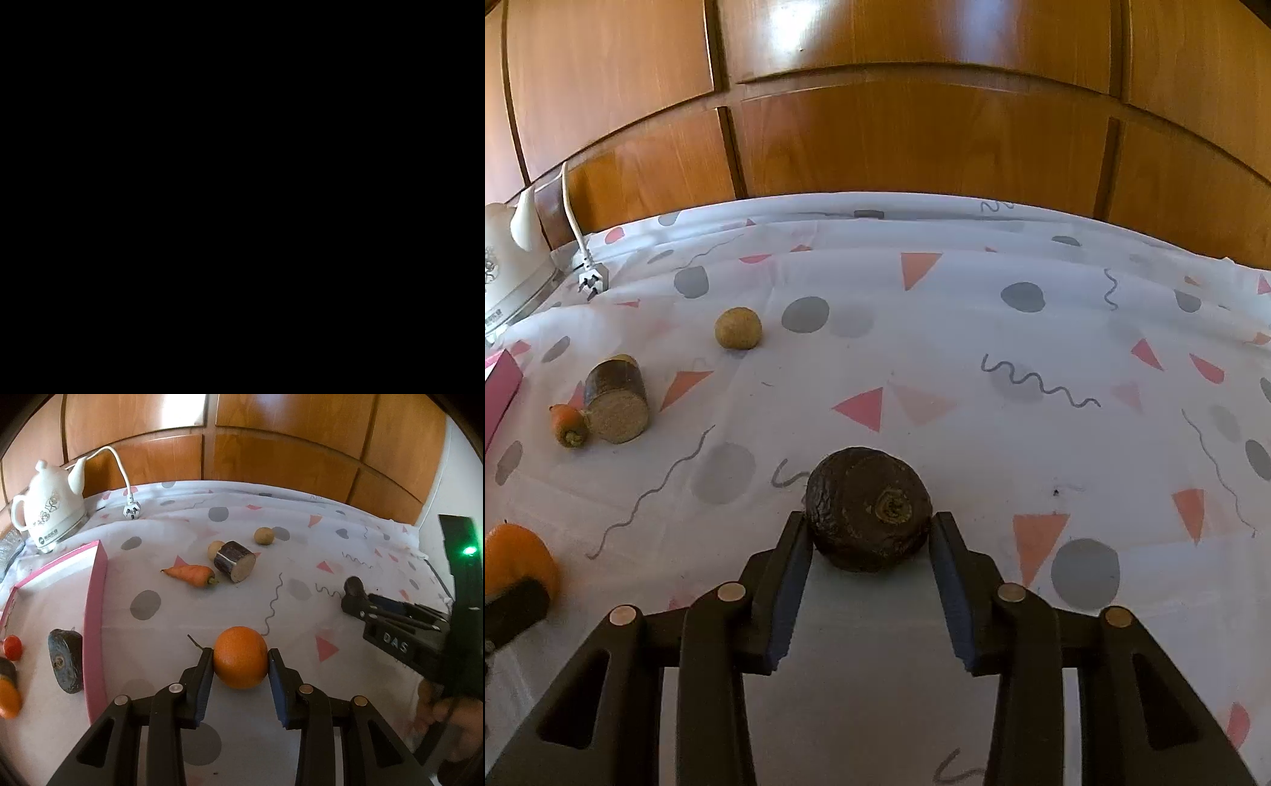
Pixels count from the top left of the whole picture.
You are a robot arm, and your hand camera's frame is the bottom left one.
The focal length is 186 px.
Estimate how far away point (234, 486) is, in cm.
34.2
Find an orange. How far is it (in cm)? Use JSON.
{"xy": [241, 660], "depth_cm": 10.3}
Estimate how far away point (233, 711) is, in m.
0.107
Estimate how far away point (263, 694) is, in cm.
11.7
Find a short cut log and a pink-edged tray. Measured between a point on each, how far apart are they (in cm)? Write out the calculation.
Short cut log: pixel (235, 561), depth ≈ 16.4 cm
Pink-edged tray: pixel (96, 604), depth ≈ 12.5 cm
Gap in the image plane ≈ 12.6 cm
Depth gap = 16.4 - 12.5 = 3.9 cm
Total distance = √(gap in the image plane² + depth gap²) = √(12.6² + 3.9²) = 13.2 cm
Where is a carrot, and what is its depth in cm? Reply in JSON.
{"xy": [193, 575], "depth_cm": 16.5}
